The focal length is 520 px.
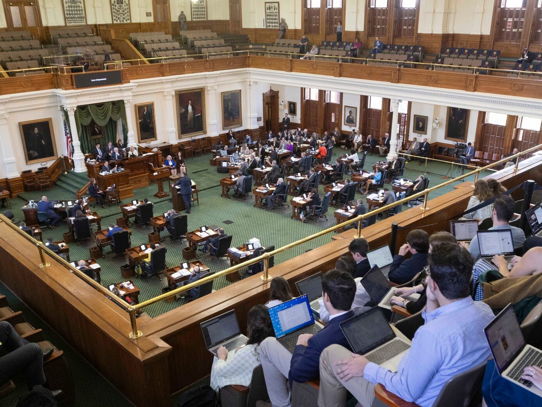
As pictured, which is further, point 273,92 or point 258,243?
point 273,92

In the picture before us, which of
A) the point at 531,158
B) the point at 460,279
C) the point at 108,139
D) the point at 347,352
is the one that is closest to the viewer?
the point at 460,279

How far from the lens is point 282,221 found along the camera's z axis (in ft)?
41.8

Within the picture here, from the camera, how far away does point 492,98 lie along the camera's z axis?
1445 cm

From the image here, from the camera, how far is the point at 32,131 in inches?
687

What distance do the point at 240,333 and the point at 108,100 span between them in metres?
15.6

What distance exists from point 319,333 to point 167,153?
56.8 ft

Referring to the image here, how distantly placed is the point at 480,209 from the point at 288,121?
17.0m

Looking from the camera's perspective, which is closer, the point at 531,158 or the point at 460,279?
the point at 460,279

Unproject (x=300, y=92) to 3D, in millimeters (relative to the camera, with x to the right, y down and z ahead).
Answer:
(1284, -4616, 22452)

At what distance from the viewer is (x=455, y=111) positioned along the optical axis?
18.4 metres

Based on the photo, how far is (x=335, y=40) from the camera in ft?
70.3

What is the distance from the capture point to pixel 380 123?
20.3 m

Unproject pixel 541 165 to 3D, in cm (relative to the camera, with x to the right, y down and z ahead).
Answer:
(444, -61, 844)

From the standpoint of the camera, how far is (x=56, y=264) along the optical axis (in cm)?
515

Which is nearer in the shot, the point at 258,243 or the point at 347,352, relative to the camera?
the point at 347,352

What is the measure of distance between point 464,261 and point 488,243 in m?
2.49

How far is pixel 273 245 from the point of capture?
36.0 feet

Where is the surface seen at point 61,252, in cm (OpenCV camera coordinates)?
(-385, 93, 973)

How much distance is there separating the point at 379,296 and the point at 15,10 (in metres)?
21.6

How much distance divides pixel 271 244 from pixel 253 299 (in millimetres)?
6526

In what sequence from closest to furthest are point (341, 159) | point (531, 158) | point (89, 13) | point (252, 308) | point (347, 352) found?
point (347, 352), point (252, 308), point (531, 158), point (341, 159), point (89, 13)

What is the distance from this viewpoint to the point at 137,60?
62.0 feet
